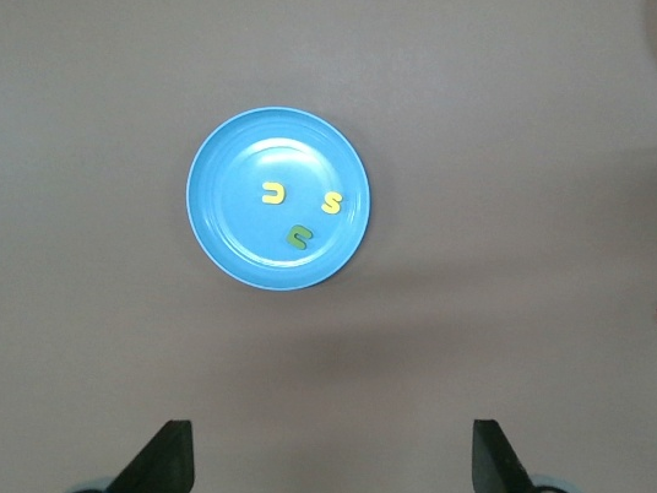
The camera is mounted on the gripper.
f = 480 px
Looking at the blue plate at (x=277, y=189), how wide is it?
I'd say 19.7 centimeters.
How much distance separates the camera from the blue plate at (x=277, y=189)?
Around 52.3 centimeters.
